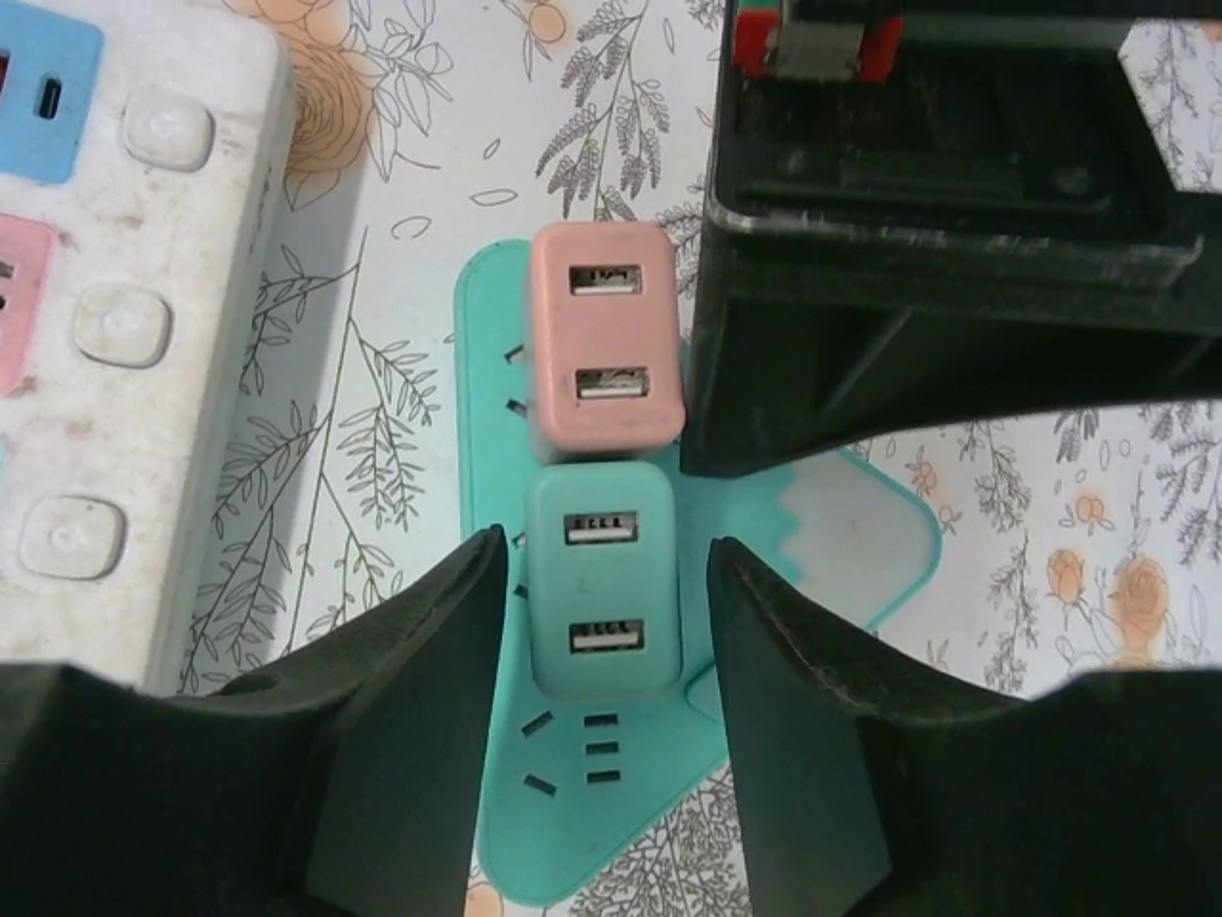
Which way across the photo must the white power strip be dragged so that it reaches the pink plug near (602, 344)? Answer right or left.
right
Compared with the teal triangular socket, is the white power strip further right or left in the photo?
left
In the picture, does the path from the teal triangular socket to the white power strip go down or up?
up
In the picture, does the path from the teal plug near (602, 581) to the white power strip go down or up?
up
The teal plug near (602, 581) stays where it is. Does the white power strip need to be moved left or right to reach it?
right
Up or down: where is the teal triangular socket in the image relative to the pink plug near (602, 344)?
down
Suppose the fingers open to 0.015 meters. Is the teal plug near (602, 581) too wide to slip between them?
Yep
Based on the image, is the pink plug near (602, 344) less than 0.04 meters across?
Yep
